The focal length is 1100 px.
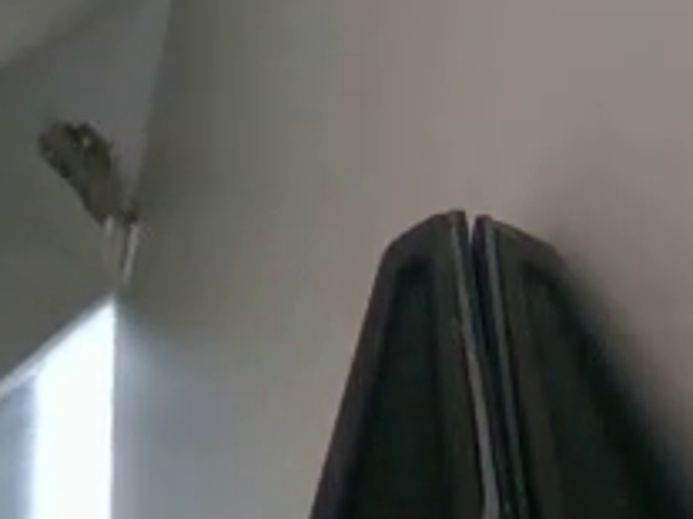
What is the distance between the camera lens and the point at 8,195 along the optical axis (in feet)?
2.348

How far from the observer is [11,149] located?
67.7 cm

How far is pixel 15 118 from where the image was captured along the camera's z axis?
65.7 cm

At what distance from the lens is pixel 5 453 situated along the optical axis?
0.756 m

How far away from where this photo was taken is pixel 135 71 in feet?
1.841
